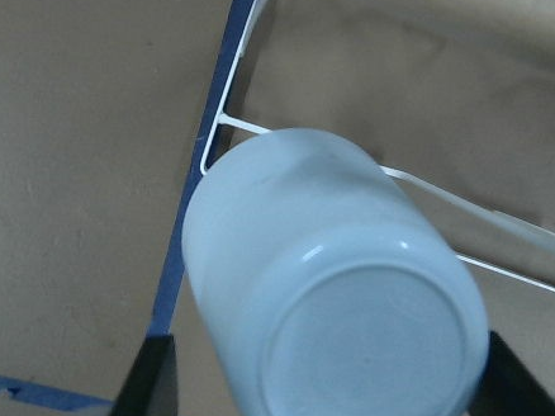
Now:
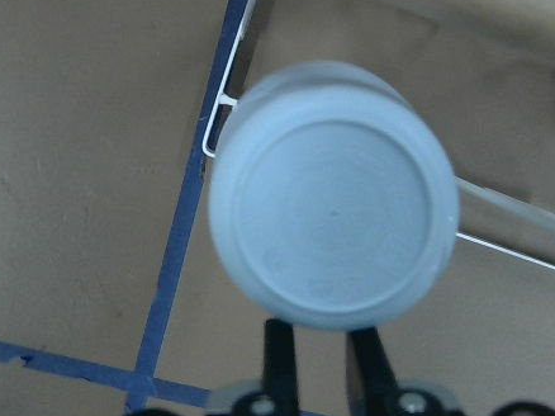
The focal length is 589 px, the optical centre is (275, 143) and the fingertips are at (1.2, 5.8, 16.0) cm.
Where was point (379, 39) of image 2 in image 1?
[384, 57]
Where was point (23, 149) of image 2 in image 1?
[13, 169]
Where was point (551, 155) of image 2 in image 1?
out of view
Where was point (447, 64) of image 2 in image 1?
[455, 82]
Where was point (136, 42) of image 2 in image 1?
[132, 59]
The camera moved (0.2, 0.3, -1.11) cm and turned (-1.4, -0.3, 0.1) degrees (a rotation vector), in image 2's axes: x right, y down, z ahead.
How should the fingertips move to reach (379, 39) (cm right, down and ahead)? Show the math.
In image 1: (384, 57)
Lens distortion: small
Without the rotation = (384, 57) rotated by (1.4, 0.3, -0.1) degrees = (387, 42)
Parallax in x = 387 - 379 = 8 px, too small to triangulate
Depth by eye ~ 28.5 cm
Right of the camera = (x - centre x) * depth / focal length = (379 - 275) * 28.5 / 589 = 5.0 cm
Down from the camera = (y - centre y) * depth / focal length = (39 - 143) * 28.5 / 589 = -5.0 cm
From the fingertips = (right, down, depth) - fingertips = (5.0, -5.0, 28.5) - (1.2, 5.8, 16.0) = (3.8, -10.8, 12.5) cm
If I closed now, would that point be between the fingertips? no
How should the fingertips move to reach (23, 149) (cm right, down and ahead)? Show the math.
In image 1: (13, 169)
Lens distortion: small
Without the rotation = (13, 169) rotated by (1.4, 0.3, -0.1) degrees = (17, 155)
Parallax in x = 17 - 23 = -6 px, too small to triangulate
Depth by eye ~ 27.8 cm
Right of the camera = (x - centre x) * depth / focal length = (23 - 275) * 27.8 / 589 = -11.9 cm
Down from the camera = (y - centre y) * depth / focal length = (149 - 143) * 27.8 / 589 = 0.3 cm
From the fingertips = (right, down, depth) - fingertips = (-11.9, 0.3, 27.8) - (1.2, 5.8, 16.0) = (-13.1, -5.5, 11.8) cm
If I closed now, would that point be between the fingertips? no
